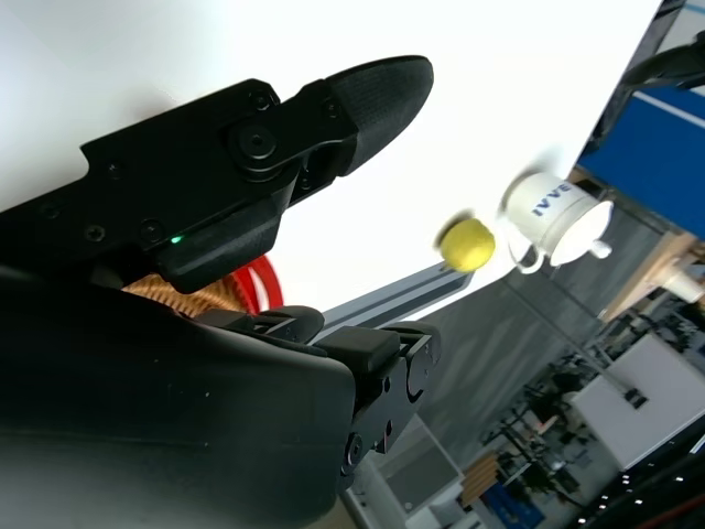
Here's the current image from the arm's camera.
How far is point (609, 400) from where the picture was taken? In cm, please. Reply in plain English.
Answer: The camera is separated from point (609, 400) by 129.5 centimetres.
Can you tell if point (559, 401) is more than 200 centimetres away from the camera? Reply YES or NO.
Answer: YES.
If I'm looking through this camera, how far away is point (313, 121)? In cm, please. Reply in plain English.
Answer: The depth of point (313, 121) is 8.3 centimetres.
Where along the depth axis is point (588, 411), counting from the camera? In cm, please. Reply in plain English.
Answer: The z-distance from the camera to point (588, 411) is 133.0 centimetres.
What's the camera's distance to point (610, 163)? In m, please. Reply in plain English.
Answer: Along the camera's viewing axis, point (610, 163) is 1.051 metres out.
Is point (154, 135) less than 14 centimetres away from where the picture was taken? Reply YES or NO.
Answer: YES.
